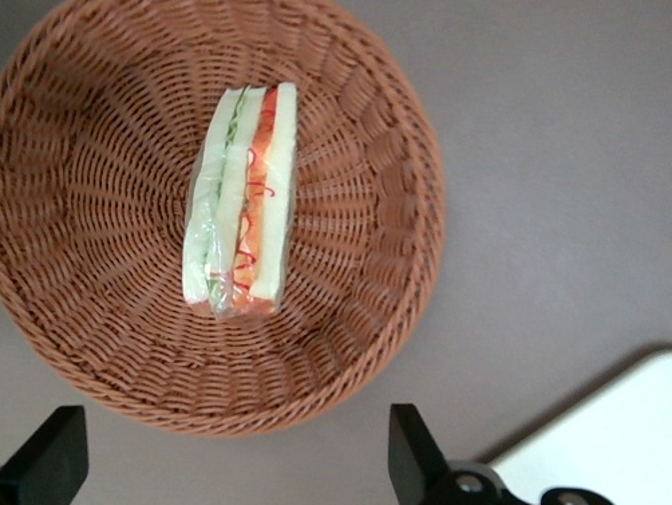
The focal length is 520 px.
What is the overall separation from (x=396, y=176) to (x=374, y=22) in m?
0.105

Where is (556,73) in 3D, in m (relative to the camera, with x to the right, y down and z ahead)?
(0.143, -0.117, 0.344)

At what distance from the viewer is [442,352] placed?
39.1 centimetres

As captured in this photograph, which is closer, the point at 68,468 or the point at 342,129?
the point at 68,468

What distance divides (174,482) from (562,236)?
1.169 feet

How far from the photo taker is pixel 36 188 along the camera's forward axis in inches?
13.20

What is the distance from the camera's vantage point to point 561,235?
1.210 feet

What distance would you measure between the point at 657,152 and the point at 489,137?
0.111 meters

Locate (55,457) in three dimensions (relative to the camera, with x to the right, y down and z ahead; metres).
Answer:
(-0.068, 0.050, 0.122)

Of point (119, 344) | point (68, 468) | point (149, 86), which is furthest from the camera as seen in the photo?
point (119, 344)

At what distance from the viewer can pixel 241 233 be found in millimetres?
261

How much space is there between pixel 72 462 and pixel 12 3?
34.1 cm

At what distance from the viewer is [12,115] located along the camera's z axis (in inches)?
11.90

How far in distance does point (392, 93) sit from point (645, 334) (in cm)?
25.7

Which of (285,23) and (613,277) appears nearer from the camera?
(285,23)

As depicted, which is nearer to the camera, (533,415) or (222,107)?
(222,107)

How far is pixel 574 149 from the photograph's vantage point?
35.5cm

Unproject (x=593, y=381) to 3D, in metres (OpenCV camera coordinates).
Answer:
(0.189, 0.094, 0.393)

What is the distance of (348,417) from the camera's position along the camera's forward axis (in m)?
0.404

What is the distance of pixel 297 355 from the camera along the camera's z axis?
372 mm

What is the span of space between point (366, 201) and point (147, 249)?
158 mm

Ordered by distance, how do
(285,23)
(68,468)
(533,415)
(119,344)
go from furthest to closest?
(533,415), (119,344), (285,23), (68,468)

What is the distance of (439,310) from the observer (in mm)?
383
